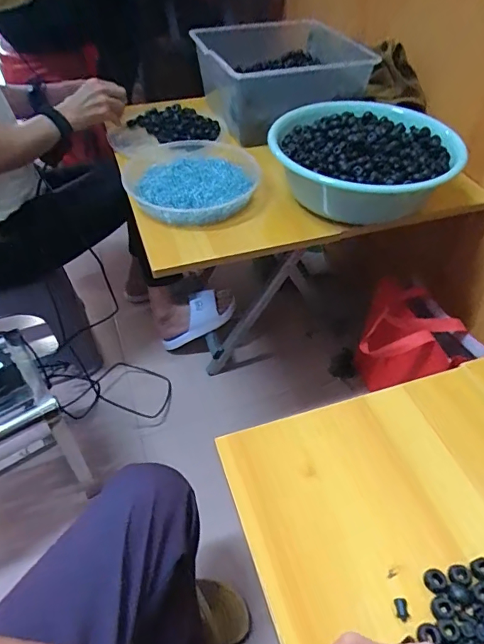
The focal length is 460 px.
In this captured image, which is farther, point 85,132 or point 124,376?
point 124,376

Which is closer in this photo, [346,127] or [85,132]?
[346,127]

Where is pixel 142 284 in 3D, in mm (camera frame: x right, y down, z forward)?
(-272, -104, 1269)

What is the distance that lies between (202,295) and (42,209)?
0.41 metres

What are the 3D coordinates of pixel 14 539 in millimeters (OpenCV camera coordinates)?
(-431, 413, 881)

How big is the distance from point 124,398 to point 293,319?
46.2 cm

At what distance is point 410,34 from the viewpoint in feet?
3.41

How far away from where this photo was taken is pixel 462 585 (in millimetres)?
373

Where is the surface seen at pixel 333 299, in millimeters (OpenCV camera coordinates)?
(226, -55, 1146)

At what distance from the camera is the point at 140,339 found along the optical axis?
3.869ft

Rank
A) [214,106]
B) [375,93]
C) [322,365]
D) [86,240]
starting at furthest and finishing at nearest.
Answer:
[322,365] → [214,106] → [86,240] → [375,93]

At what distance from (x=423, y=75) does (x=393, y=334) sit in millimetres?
630

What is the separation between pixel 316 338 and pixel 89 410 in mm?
566

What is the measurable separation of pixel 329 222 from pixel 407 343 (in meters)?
0.26

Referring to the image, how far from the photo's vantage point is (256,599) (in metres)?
0.79

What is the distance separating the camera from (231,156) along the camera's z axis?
0.83 meters

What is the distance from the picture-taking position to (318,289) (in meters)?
1.15

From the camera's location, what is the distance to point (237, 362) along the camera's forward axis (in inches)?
45.59

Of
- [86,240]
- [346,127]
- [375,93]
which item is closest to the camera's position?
[346,127]

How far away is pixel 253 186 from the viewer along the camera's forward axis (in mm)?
762

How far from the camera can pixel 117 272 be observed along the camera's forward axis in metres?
1.22

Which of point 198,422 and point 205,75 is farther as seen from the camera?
point 198,422

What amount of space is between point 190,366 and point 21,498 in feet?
1.51
